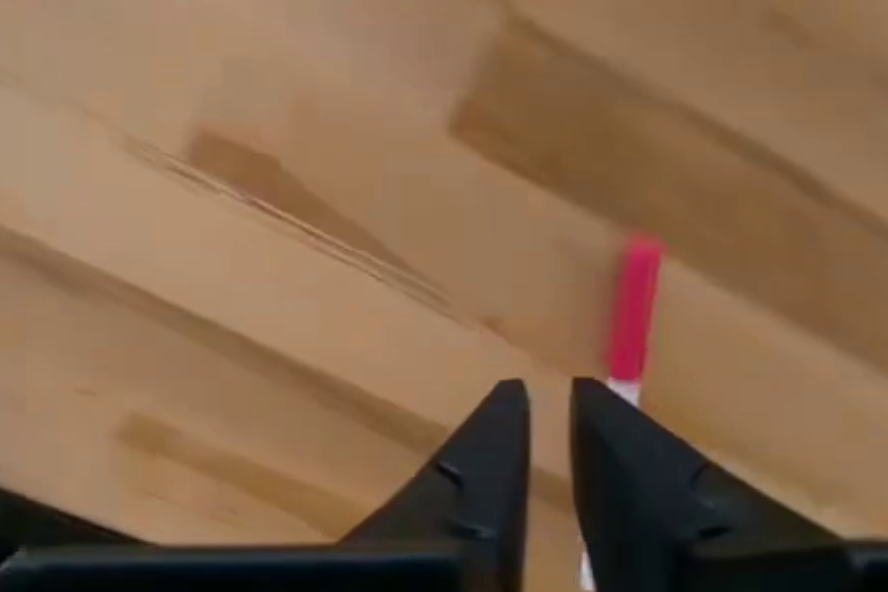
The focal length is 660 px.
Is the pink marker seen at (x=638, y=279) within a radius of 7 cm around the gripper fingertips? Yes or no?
No

